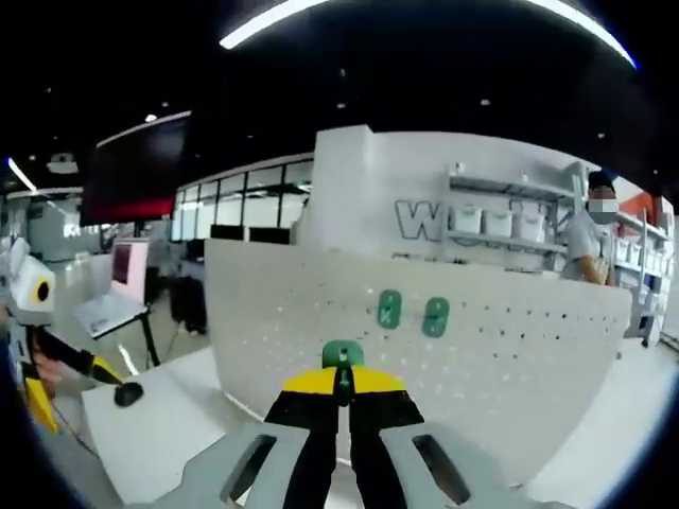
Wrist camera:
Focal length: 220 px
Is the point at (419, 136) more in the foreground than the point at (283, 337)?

nope

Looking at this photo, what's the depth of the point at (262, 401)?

36.0 cm

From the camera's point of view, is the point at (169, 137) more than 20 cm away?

yep

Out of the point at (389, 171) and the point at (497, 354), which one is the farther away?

the point at (389, 171)

